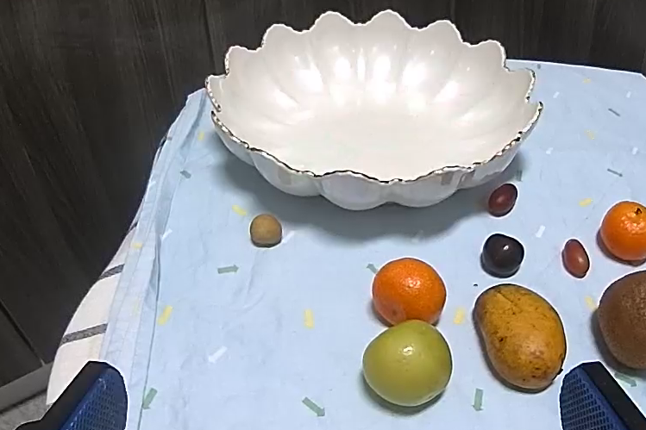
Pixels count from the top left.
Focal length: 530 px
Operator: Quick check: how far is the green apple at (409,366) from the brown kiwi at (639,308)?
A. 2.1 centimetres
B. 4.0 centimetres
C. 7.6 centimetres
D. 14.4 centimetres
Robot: D
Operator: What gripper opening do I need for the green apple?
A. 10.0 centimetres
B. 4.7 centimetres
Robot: B
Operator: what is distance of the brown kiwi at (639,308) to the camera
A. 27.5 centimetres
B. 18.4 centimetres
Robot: A
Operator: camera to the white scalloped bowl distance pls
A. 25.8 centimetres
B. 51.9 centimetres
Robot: B
